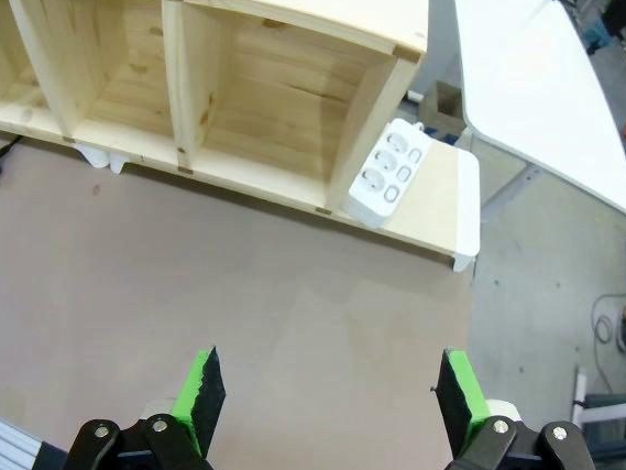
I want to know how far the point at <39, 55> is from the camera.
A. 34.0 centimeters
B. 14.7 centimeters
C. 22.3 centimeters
A
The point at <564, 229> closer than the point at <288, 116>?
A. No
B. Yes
A
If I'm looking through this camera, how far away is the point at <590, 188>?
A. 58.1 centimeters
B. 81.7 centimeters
B
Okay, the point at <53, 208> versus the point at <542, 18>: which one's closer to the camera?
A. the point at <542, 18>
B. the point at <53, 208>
B
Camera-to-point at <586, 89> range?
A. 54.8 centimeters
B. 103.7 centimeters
B
